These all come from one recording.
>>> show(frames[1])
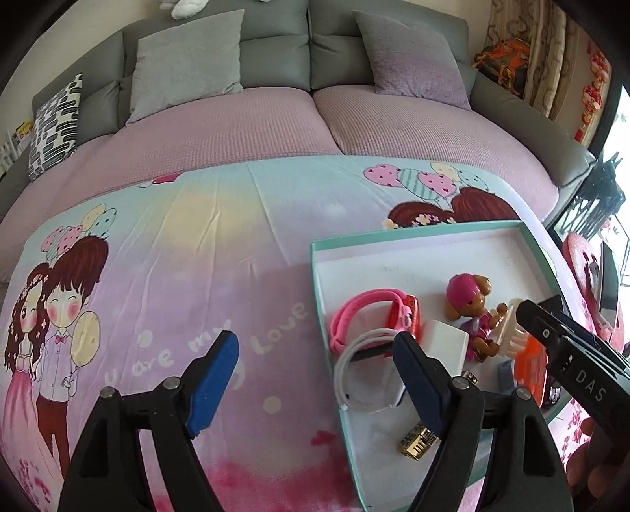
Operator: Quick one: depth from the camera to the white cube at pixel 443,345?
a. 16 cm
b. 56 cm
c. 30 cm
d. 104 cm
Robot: a
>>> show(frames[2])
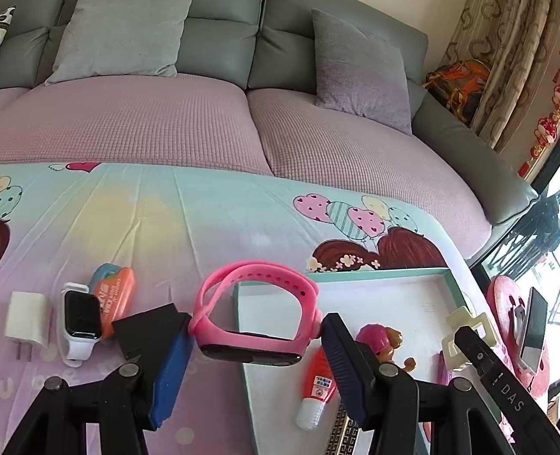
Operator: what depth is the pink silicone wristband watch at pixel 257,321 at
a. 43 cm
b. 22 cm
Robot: b
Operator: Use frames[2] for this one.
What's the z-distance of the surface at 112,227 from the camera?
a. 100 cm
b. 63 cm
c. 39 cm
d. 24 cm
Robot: d
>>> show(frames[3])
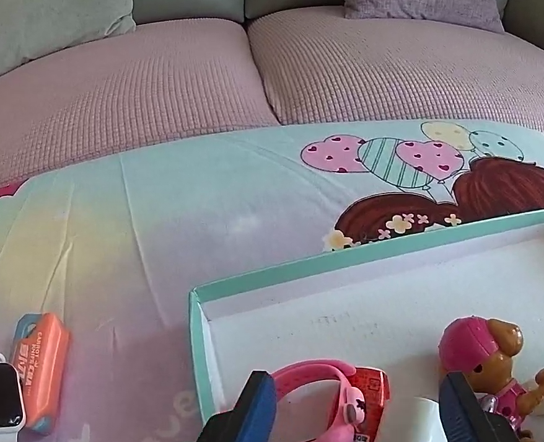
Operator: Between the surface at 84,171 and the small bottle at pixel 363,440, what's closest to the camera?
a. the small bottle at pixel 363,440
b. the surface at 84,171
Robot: a
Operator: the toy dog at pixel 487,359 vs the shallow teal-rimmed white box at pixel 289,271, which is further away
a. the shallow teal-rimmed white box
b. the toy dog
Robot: a
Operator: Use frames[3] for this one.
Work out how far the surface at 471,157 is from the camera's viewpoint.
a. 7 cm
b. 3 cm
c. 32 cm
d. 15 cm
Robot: c
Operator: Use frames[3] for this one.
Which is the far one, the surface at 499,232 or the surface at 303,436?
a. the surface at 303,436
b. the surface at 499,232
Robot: b
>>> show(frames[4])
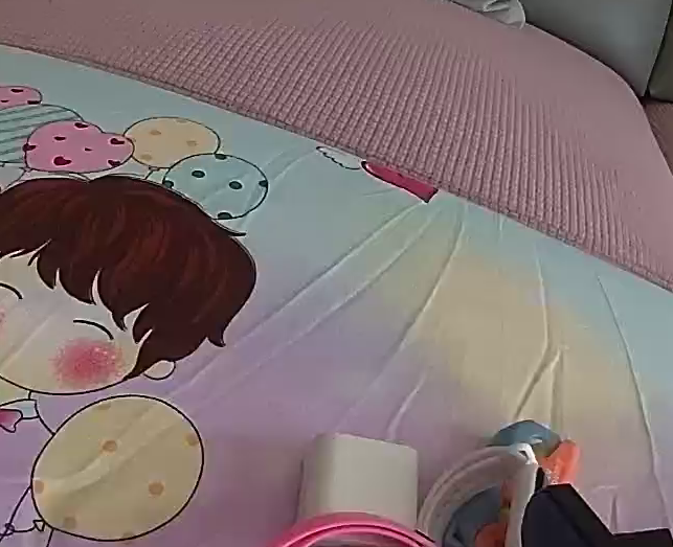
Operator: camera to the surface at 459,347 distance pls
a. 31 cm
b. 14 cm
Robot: a
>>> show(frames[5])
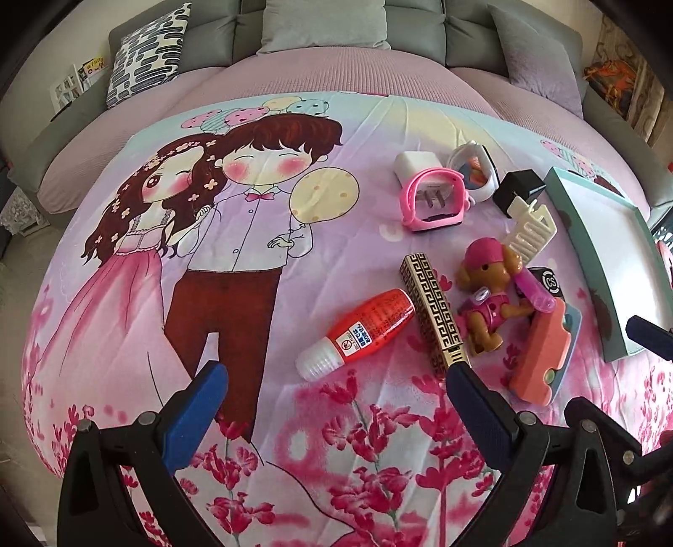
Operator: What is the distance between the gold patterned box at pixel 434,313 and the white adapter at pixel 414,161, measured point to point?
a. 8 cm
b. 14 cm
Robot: b
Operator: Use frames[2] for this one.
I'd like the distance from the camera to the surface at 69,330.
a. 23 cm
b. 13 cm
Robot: b
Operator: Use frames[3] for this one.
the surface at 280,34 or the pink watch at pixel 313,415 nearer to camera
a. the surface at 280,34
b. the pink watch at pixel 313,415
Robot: b
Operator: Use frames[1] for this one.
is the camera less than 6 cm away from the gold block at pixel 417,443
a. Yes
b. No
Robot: b
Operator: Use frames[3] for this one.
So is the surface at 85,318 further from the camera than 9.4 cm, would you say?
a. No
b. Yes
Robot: b
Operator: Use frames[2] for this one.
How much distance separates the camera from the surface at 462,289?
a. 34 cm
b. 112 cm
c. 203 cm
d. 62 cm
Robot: a
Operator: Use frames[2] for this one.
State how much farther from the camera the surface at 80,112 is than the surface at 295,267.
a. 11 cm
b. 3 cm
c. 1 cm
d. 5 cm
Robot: a
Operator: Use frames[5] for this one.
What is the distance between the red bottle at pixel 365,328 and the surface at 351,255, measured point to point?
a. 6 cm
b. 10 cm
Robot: a
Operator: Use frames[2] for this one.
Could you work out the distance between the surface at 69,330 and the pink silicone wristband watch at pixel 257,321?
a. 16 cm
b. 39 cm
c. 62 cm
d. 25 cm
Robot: a
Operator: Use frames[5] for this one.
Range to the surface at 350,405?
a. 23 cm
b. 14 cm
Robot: b
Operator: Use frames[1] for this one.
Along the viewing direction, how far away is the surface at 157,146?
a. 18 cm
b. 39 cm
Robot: b
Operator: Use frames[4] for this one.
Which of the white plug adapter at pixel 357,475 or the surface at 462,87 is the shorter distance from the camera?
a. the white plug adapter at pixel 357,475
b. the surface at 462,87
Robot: a
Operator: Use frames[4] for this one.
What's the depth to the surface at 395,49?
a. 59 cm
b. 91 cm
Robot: a
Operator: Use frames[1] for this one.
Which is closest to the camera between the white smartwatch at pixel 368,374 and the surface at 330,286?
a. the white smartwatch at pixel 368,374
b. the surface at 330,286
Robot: a
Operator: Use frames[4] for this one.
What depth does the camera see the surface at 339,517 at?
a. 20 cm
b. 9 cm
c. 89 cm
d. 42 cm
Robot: a
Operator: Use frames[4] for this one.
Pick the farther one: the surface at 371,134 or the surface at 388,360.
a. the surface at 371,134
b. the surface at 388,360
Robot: a
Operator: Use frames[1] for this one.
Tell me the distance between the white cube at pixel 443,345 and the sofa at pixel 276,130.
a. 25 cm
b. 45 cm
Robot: b
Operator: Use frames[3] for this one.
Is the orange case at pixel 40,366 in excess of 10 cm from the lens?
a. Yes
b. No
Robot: a
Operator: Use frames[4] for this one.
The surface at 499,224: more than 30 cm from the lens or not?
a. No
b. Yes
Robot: b
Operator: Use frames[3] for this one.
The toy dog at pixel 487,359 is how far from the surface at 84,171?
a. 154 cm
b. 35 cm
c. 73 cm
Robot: b
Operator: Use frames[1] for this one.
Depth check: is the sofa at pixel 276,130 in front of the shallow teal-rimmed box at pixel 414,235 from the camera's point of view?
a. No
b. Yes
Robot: a
